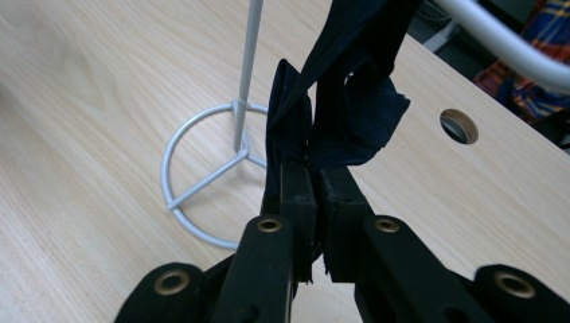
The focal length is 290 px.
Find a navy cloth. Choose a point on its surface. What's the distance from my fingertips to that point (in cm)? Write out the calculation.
Where the fingertips would meet: pixel (307, 178), depth ≈ 11.2 cm
Navy cloth: pixel (360, 106), depth ≈ 10.4 cm
Forward = object depth − fingertip depth = 10.4 − 11.2 = -0.8 cm
Right of the fingertips ≈ 1.8 cm
Down from the fingertips ≈ -2.6 cm
Total distance = √(forward² + right² + down²) = √((-0.8)² + 1.8² + (-2.6)²) = 3.3 cm
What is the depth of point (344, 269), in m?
0.081
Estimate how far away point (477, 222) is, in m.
0.286
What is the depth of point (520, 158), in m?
0.338
